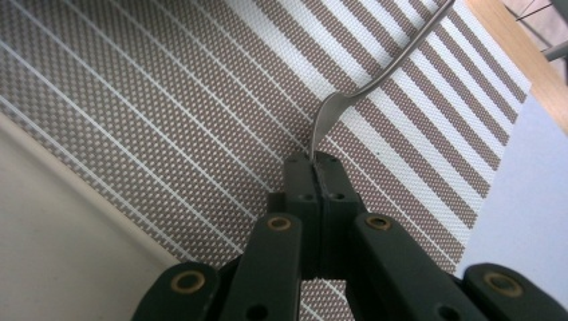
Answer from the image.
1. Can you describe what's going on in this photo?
A dark gripper is closed around one end of a curved metal utensil. Below it is a woven mat with brown and white stripes, wide in one part and thin in another. Pale surfaces and a strip of light wood show around the mat.
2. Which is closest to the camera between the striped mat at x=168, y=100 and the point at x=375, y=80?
the striped mat
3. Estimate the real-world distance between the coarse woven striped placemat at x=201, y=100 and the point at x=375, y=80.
3.5 inches
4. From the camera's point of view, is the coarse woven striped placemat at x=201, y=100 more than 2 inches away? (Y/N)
Y
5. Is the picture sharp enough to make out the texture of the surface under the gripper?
Yes, it's clear enough to see the woven texture, though the image is a little soft and grainy.
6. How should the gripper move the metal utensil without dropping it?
Keep a firm grip on it and lift slowly, so the long free end doesn't twist or swing.
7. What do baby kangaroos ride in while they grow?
They ride in their mother's pouch.
